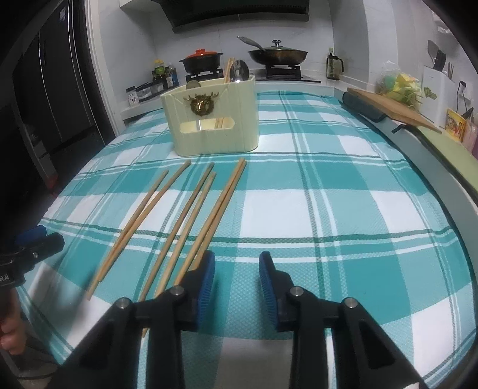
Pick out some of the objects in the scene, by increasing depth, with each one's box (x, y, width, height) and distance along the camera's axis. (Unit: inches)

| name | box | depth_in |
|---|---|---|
| wooden chopstick | [86, 170, 82, 130] | 6.0 |
| wooden chopstick | [142, 172, 74, 166] | 6.2 |
| wooden chopstick | [174, 158, 71, 127] | 7.0 |
| wooden chopstick | [139, 163, 75, 138] | 7.1 |
| wooden chopstick | [87, 159, 104, 139] | 7.6 |
| wooden chopstick | [191, 160, 55, 110] | 7.7 |
| wooden chopstick | [215, 58, 20, 71] | 10.9 |
| cream utensil holder | [161, 76, 98, 80] | 11.1 |
| metal spoon | [229, 60, 21, 23] | 11.5 |
| metal spoon | [186, 80, 16, 51] | 12.8 |
| black pot | [238, 36, 70, 30] | 25.0 |
| black pot | [180, 53, 43, 21] | 29.2 |

